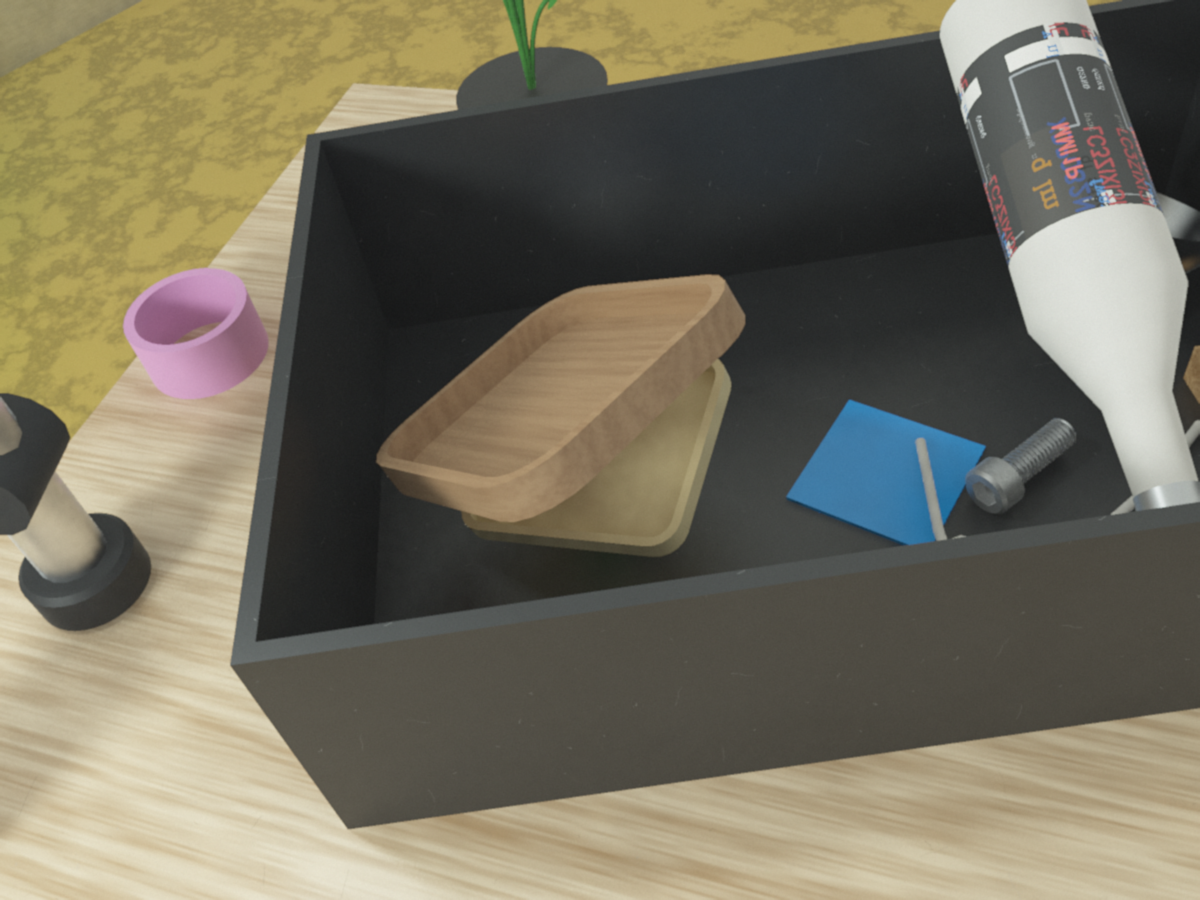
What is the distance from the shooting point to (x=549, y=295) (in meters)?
0.853

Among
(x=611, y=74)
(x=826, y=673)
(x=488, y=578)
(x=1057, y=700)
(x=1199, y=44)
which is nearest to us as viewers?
(x=826, y=673)

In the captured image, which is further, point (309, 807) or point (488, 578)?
point (488, 578)

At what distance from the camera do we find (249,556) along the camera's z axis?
518 mm

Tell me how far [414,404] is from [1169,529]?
1.647 ft

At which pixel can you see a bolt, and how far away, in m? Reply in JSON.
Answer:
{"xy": [1017, 467], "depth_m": 0.674}

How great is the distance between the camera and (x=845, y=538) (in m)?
0.685

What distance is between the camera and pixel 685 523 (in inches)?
24.07

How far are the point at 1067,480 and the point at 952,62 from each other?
0.841 ft

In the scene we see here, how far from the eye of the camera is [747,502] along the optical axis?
2.338 ft

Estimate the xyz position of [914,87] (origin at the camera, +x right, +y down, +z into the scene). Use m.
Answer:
(0.206, -0.238, 0.750)

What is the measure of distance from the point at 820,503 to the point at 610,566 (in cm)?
13.5

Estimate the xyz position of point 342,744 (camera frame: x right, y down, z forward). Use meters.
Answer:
(-0.121, 0.139, 0.539)

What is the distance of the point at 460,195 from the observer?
780mm

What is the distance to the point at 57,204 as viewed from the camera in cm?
219.8

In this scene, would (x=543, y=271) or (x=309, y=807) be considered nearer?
(x=309, y=807)

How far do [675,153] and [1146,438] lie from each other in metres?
0.369

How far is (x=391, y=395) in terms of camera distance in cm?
81.6
